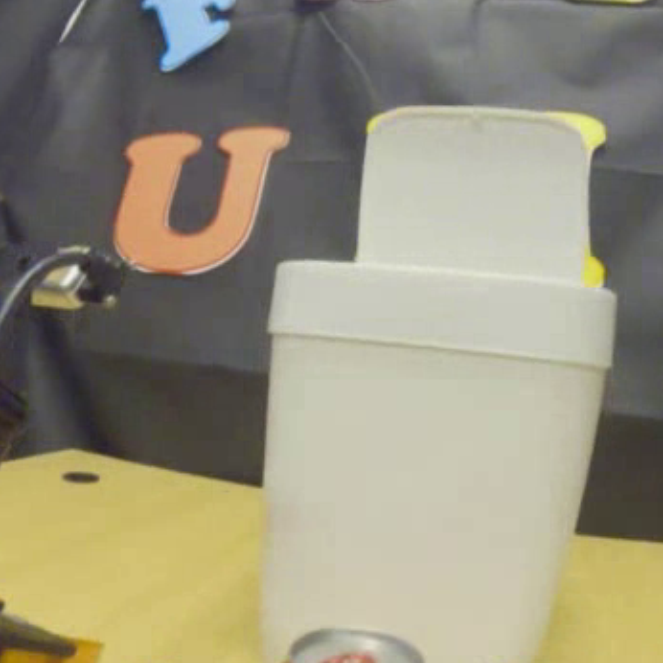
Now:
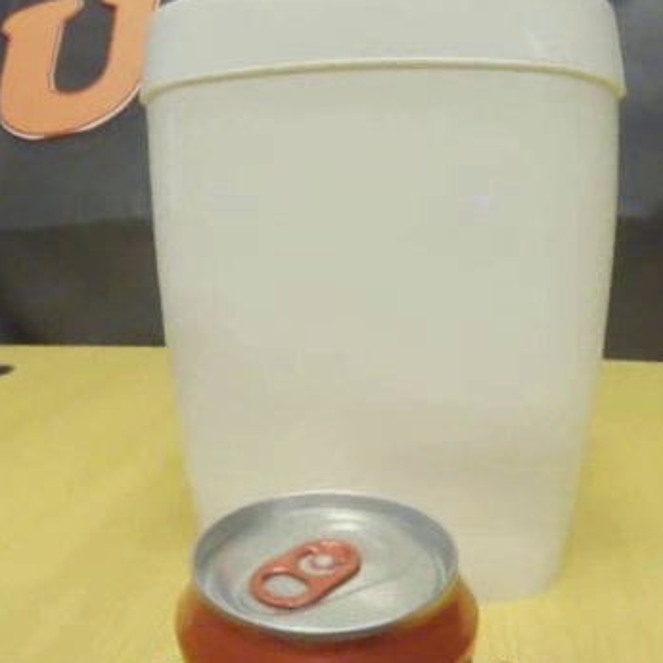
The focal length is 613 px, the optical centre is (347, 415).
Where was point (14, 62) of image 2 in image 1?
[134, 190]
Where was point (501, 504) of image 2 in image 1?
[479, 660]
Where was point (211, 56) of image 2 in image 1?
[317, 319]
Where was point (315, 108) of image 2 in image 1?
[389, 374]
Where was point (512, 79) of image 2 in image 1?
[528, 368]
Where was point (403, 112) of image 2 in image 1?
[448, 386]
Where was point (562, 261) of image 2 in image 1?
[543, 499]
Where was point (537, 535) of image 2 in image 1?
out of view
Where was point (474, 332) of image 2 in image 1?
[475, 542]
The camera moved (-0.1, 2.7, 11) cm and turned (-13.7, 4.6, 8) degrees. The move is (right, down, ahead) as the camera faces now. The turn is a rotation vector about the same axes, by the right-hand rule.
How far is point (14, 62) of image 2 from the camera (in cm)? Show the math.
In image 1: (134, 190)
Lens distortion: too large to triangulate
Depth ≈ 70.9 cm
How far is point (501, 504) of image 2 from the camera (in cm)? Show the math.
In image 1: (479, 660)
Lens distortion: too large to triangulate
Depth ≈ 26.4 cm
